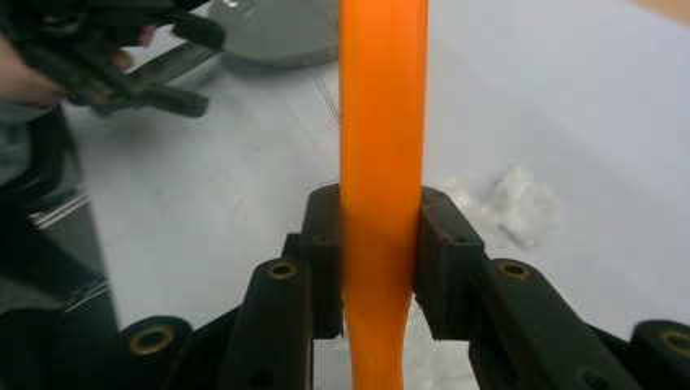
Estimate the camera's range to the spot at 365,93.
about 3.3 in
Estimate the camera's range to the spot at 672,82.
about 10.4 in
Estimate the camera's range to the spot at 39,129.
about 13.1 in
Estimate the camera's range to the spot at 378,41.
about 3.2 in
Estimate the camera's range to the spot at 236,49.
about 13.3 in
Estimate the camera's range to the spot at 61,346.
about 13.6 in
